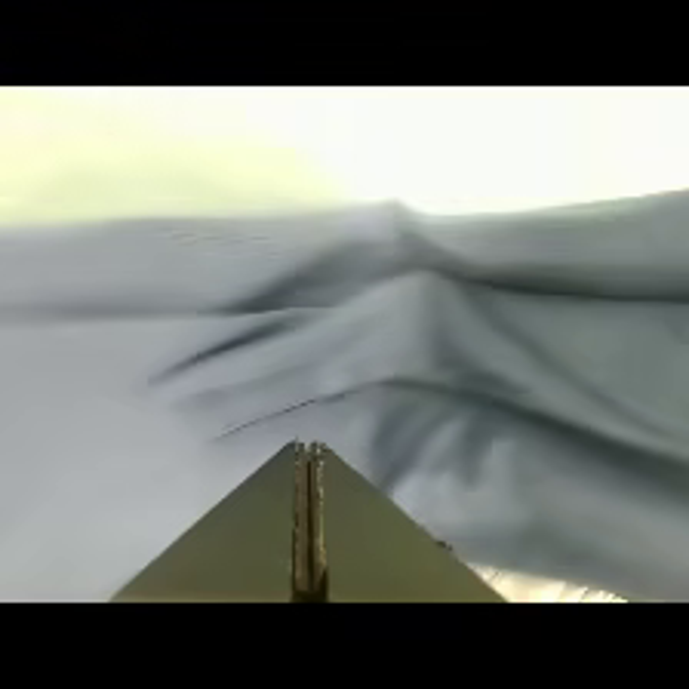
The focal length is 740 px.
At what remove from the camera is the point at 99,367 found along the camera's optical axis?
0.250m

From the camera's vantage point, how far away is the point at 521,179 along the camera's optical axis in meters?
0.357

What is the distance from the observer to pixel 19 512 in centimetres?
25.1

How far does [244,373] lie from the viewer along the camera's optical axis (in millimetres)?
288

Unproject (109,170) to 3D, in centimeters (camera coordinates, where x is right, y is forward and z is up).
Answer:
(-6.5, 22.8, 5.7)

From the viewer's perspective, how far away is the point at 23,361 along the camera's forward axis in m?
0.233

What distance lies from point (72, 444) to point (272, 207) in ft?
0.361

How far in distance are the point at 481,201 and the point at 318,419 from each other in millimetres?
127

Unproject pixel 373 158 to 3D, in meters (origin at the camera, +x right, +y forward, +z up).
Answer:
(0.021, 0.295, 0.079)

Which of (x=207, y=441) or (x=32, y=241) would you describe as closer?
(x=32, y=241)

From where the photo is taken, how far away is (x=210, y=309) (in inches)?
10.58

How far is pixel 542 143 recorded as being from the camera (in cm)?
35.9

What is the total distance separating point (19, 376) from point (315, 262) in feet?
0.387

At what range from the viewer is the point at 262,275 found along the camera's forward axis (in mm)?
278

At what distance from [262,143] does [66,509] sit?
14.7 centimetres

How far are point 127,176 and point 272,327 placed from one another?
8.4 centimetres

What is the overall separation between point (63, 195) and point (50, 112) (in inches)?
0.94

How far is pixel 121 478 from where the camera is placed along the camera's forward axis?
270 millimetres

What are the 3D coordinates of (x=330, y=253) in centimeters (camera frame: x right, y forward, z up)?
(0.4, 29.5, 4.1)

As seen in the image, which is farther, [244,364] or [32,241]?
[244,364]
